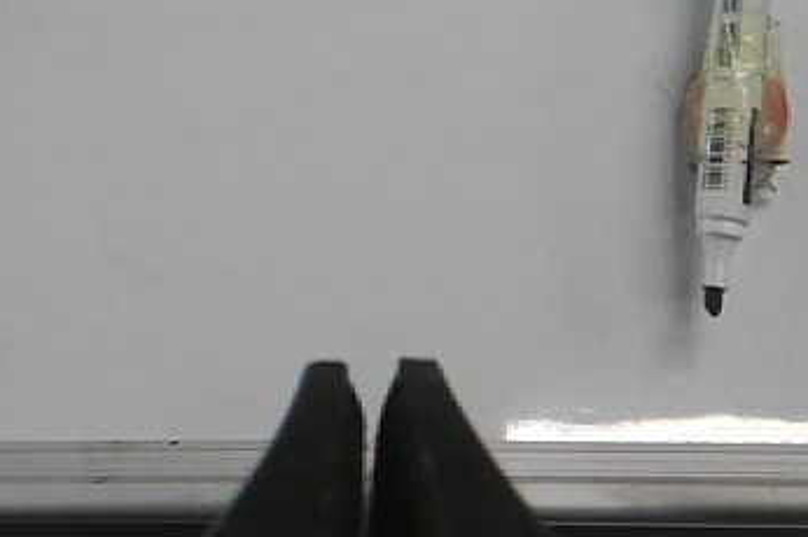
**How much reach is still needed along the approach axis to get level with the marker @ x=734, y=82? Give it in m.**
0.206 metres

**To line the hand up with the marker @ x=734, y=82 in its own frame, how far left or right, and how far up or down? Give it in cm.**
right: 10.5 centimetres, down: 3.2 centimetres

